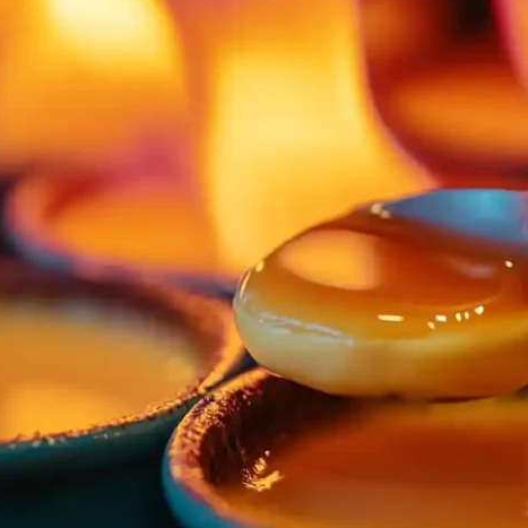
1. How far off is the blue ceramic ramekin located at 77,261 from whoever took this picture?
About 465 mm.
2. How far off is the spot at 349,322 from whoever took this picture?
About 363 mm.
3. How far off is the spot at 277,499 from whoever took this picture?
About 369 mm.
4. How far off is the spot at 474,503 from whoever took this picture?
About 365 mm.
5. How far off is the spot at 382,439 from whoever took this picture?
About 392 mm.
